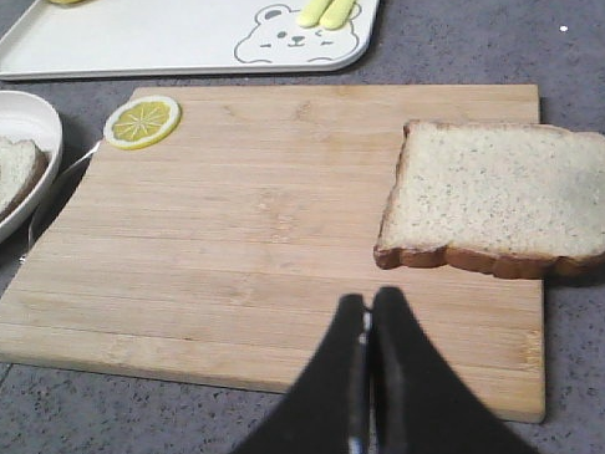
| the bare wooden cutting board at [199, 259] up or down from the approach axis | down |
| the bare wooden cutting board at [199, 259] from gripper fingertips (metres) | 0.29 |
